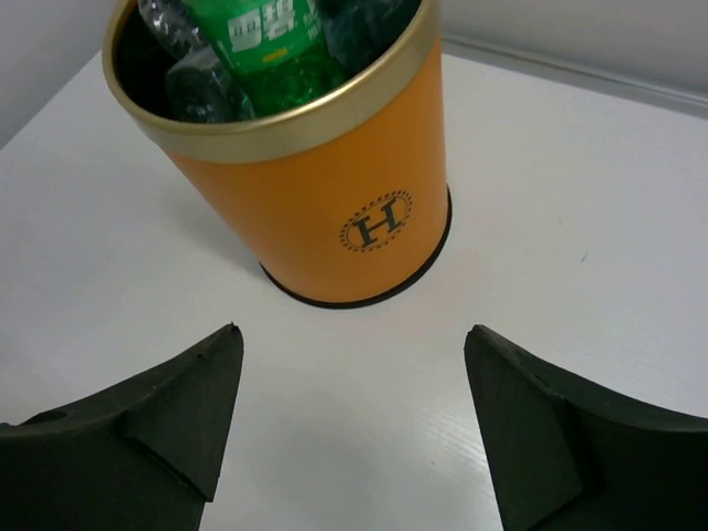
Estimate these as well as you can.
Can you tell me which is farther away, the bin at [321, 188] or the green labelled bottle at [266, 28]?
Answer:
The bin, by depth.
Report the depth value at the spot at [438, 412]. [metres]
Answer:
Somewhere near 0.395 metres.
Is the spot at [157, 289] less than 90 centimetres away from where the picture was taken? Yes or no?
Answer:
yes
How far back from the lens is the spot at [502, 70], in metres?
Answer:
About 0.550 metres from the camera.
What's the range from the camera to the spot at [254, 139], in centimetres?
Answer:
I'd estimate 22.8 centimetres.
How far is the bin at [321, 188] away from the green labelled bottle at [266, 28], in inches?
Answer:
About 3.7 inches, straight-line.
